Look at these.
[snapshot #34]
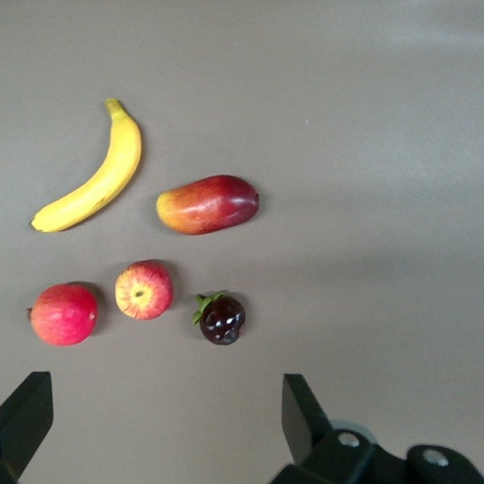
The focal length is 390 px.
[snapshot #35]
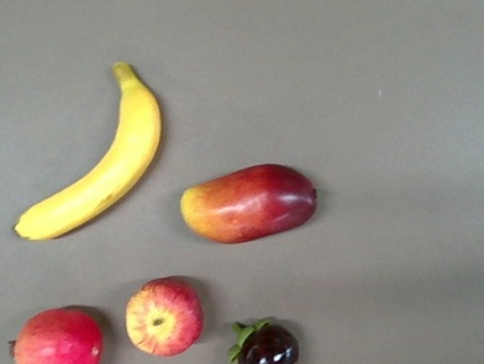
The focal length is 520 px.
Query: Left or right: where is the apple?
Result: left
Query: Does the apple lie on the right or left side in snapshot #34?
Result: left
